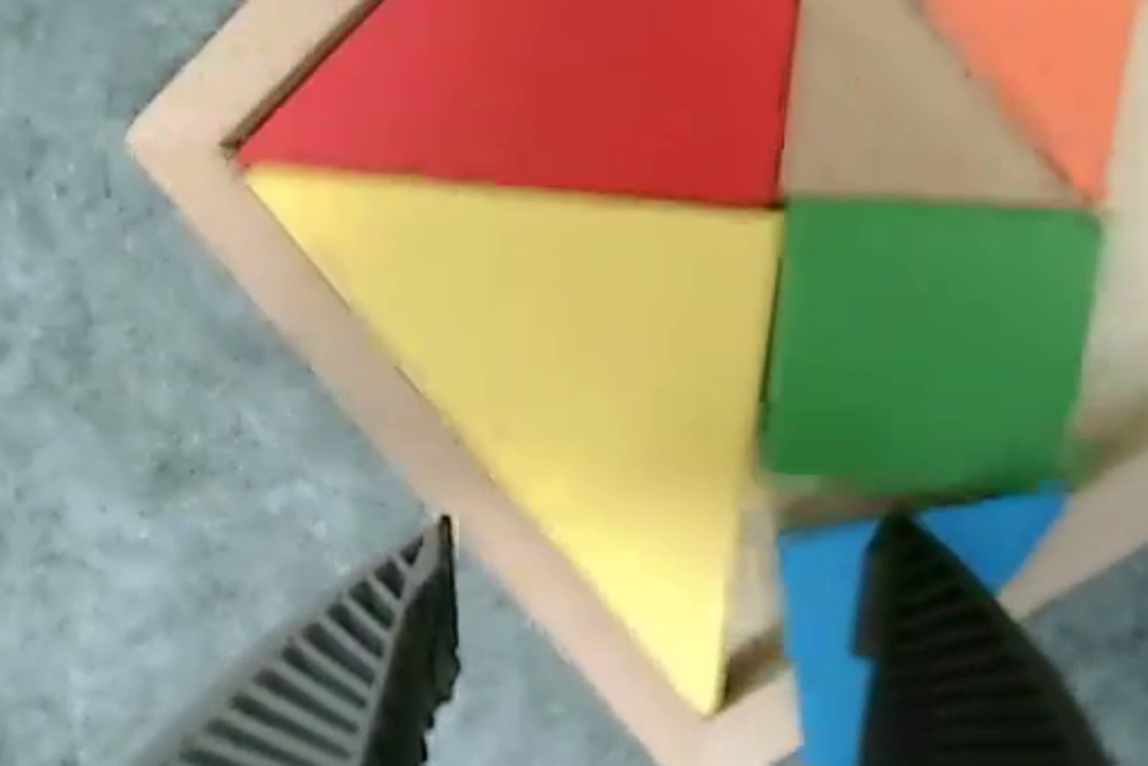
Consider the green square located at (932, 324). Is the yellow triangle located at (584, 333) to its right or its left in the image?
left

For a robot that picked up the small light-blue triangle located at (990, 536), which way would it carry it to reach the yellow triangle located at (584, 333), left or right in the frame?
left

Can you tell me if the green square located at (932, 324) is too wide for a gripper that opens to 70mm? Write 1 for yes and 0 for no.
0

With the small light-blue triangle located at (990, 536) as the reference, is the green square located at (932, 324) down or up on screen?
up

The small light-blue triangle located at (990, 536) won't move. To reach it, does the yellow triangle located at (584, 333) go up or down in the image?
down

